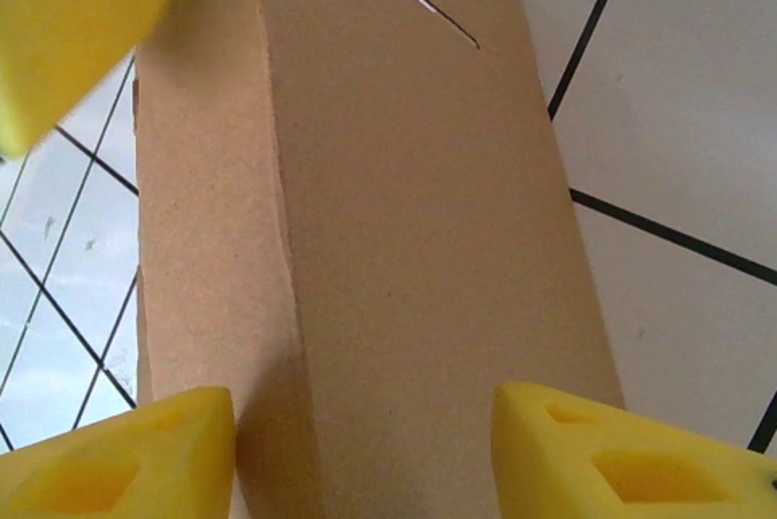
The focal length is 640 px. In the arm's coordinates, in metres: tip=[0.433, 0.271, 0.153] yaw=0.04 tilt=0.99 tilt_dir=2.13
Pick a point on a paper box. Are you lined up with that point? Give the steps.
Paper box: pixel (364, 240)
Going straight down, the gripper lands at: (362, 418)
Offset right in the picture: about -0.003 m
Offset up in the picture: about 0.029 m
Picture right, in the arm's axes = (cos(yaw), sin(yaw)) = (cos(0.04), sin(0.04)) = (0.999, 0.040)
Picture up, in the arm's axes = (-sin(yaw), cos(yaw)) = (-0.040, 0.999)
Move = offset right * picture right + offset up * picture up = -0.003 * (0.999, 0.040) + 0.029 * (-0.040, 0.999) = (-0.004, 0.029) m
Target = tip + move = (0.433, 0.271) + (-0.004, 0.029) = (0.429, 0.300) m
Distance to move = sqrt((-0.004)^2 + 0.029^2) = 0.029 m
Lined up (within 0.02 m)? 0.029 >= 0.02, so no
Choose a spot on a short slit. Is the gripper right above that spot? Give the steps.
Short slit: pixel (424, 0)
Going straight down, the gripper lands at: (362, 418)
Offset right in the picture: about -0.011 m (measured parallel to the ground, though from here the point appears right of the landing spot)
Offset up in the picture: about 0.103 m
Picture right, in the arm's axes = (cos(yaw), sin(yaw)) = (cos(0.04), sin(0.04)) = (0.999, 0.040)
Picture up, in the arm's axes = (-sin(yaw), cos(yaw)) = (-0.040, 0.999)
Move = offset right * picture right + offset up * picture up = -0.011 * (0.999, 0.040) + 0.103 * (-0.040, 0.999) = (-0.015, 0.102) m
Target = tip + move = (0.433, 0.271) + (-0.015, 0.102) = (0.418, 0.373) m
Distance to move = sqrt((-0.015)^2 + 0.102^2) = 0.103 m
Lined up (within 0.02 m)? 0.103 >= 0.02, so no
